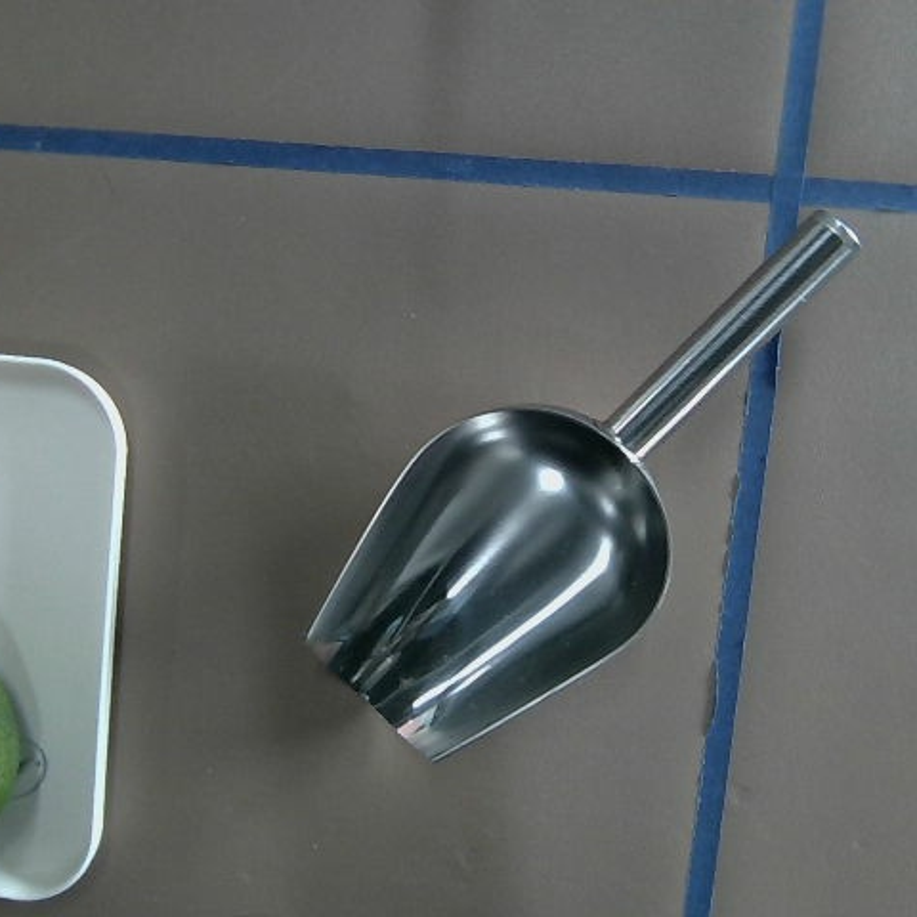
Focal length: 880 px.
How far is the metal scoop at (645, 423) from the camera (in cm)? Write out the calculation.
True size ~ 23.3 cm
Endpoints: (369, 699), (844, 225)
Size in the image = sqrt((844 - 369)**2 + (699 - 225)**2) = 671 px
Depth = focal length * true size / size in the image = 880 * 23.3 / 671 = 30.6 cm
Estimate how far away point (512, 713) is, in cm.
32.4
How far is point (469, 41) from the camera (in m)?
0.328
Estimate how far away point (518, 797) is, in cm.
35.2
